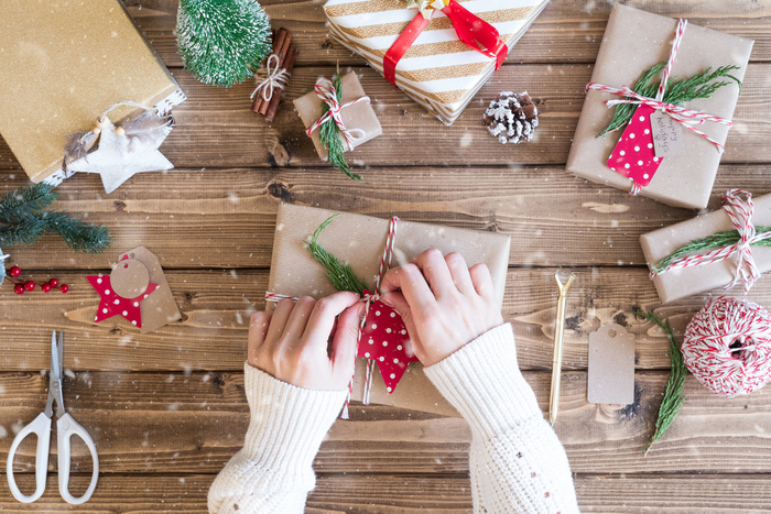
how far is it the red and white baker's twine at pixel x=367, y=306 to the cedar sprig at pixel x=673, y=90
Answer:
roughly 356mm
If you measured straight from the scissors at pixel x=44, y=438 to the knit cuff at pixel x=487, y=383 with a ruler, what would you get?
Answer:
Straight line: 440mm.
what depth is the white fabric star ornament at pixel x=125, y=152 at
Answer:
The camera is 603mm from the white fabric star ornament at pixel x=125, y=152.
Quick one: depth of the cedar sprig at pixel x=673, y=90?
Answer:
Its depth is about 605mm.
